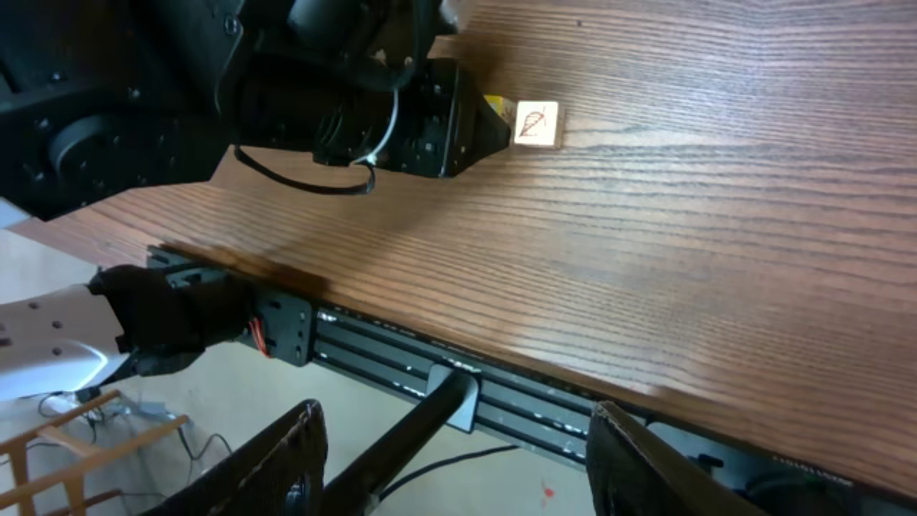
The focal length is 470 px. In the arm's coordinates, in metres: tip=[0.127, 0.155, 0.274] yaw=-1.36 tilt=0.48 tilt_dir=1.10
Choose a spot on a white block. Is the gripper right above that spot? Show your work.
White block: at (539, 113)
Where the gripper would land: (594, 256)
Gap right in the picture ≈ -0.040 m
Gap up in the picture ≈ 0.104 m
Picture right, in the arm's axes = (cos(yaw), sin(yaw)) = (cos(-1.36), sin(-1.36)) = (0.209, -0.978)
Picture up, in the arm's axes = (-sin(yaw), cos(yaw)) = (0.978, 0.209)
Move = gap right × picture right + gap up × picture up = -0.040 × (0.209, -0.978) + 0.104 × (0.978, 0.209) = (0.093, 0.061) m
Goal = tip + move = (0.127, 0.155) + (0.093, 0.061) = (0.220, 0.216) m
Distance to move = √(0.093² + 0.061²) = 0.111 m
Lined up (within 0.02 m)? 0.111 ≥ 0.02, so no
